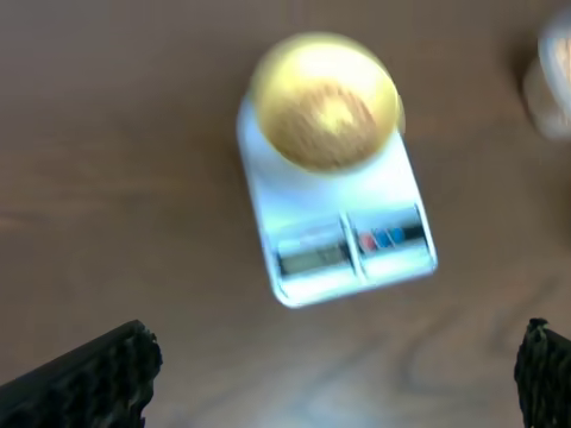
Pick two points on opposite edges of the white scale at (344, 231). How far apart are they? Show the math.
Real span: about 15.3 cm
Edges: (254, 206), (411, 168)
Span in pixels = sqrt((411 - 254)^2 + (206 - 168)^2) = 162 px
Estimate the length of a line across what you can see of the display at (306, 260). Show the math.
Real span: about 6.2 cm
Edges: (279, 266), (348, 251)
Span in pixels = sqrt((348 - 279)^2 + (266 - 251)^2) = 71 px
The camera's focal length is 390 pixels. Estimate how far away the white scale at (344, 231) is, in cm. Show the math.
Distance = focal length * real span / span in pixels = 390 * 15.3 / 162 = 36.8 cm
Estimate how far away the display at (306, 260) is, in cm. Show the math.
Distance = focal length * real span / span in pixels = 390 * 6.2 / 71 = 34.1 cm
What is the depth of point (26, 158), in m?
0.342
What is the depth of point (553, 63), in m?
0.377
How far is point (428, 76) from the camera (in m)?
0.438
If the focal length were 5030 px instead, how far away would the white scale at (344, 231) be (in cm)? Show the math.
Distance = focal length * real span / span in pixels = 5030 * 15.3 / 162 = 475.1 cm
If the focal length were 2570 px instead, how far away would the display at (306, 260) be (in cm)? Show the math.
Distance = focal length * real span / span in pixels = 2570 * 6.2 / 71 = 224.4 cm
